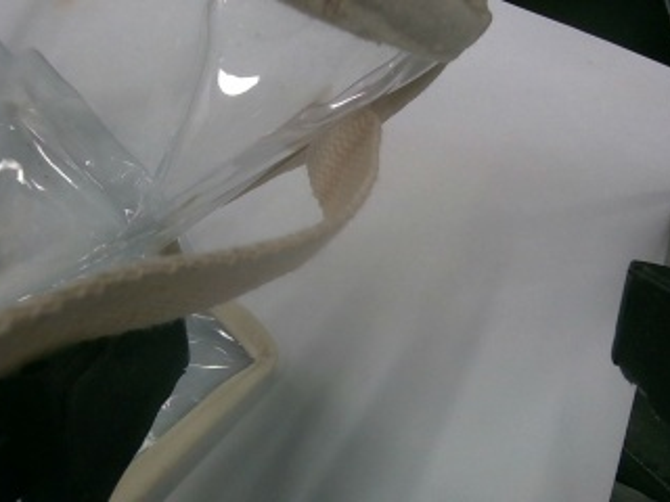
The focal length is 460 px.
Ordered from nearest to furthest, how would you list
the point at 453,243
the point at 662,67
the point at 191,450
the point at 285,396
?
the point at 191,450
the point at 285,396
the point at 453,243
the point at 662,67

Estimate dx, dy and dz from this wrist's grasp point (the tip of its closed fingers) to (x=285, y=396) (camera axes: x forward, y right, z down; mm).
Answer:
(56, -33, 46)

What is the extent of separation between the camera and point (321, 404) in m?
0.169

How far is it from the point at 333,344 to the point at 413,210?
9.9cm

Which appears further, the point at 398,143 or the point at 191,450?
the point at 398,143

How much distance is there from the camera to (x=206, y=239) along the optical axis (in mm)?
215

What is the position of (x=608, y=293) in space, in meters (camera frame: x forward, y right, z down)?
(0.233, 0.144, 0.023)

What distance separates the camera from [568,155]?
0.319 metres

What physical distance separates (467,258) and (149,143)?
0.181 meters

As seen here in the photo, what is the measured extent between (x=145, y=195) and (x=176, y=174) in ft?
0.067

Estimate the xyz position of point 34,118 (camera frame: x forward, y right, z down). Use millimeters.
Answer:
(246, -159, -71)

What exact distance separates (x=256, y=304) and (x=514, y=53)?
37.5 cm

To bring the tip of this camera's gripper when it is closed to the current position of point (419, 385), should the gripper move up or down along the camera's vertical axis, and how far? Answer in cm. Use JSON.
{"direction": "down", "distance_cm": 4.7}

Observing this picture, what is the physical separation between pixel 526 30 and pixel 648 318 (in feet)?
1.609

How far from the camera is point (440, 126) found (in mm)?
316

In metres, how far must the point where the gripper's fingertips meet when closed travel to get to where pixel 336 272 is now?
0.101

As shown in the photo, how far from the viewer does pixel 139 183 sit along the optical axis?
229 millimetres

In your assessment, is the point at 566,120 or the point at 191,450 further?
the point at 566,120

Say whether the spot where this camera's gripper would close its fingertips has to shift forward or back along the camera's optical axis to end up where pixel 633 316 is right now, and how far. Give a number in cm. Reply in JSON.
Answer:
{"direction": "back", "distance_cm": 3.6}

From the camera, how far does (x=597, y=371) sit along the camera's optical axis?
19.9cm

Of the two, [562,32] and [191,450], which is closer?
[191,450]

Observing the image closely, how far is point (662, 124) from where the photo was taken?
0.378m

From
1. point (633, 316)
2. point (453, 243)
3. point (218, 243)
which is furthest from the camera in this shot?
point (453, 243)

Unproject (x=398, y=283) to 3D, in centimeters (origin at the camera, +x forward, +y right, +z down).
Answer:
(21.4, 3.0, 1.5)

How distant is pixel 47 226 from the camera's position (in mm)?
199

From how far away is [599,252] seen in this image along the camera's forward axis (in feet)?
0.833

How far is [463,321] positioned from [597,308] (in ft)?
0.251
